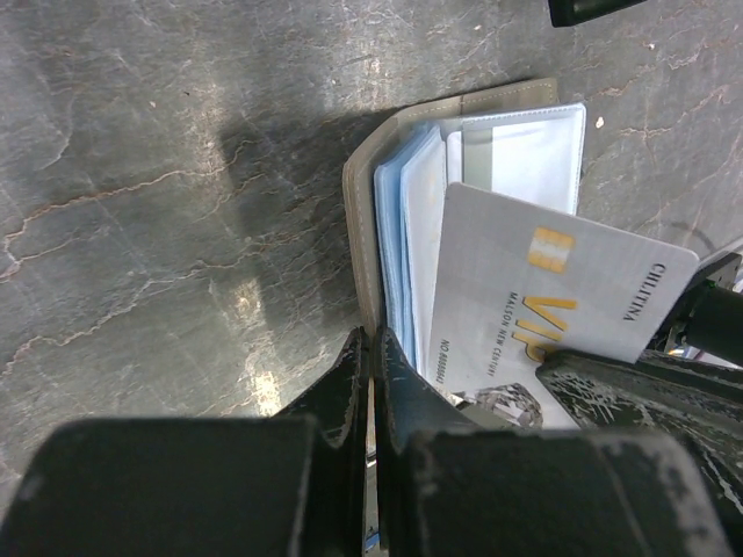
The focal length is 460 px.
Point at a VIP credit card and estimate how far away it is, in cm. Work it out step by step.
Pixel: (535, 281)
Opposite edges: (435, 287), (643, 348)
Apparent span = √((643 − 435)² + (348 − 287)²) = 217 px
True span ≈ 5.8 cm
Distance from the camera = focal length × true span / apparent span = 460 × 5.8 / 217 = 12.3 cm
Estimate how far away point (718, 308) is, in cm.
40.5
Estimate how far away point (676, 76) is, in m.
0.29
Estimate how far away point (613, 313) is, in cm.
11.1
